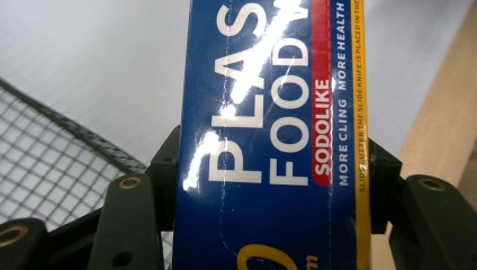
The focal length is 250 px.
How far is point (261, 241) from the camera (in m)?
0.07
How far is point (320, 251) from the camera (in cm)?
6.8
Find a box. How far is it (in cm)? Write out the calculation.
Pixel: (272, 214)
Endpoints: (181, 134), (366, 134)
Span in the image = 366 - 181 = 185 px
True span: about 5.6 cm
Depth = focal length * true span / span in the image = 250 * 5.6 / 185 = 7.6 cm
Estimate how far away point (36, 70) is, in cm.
23.4
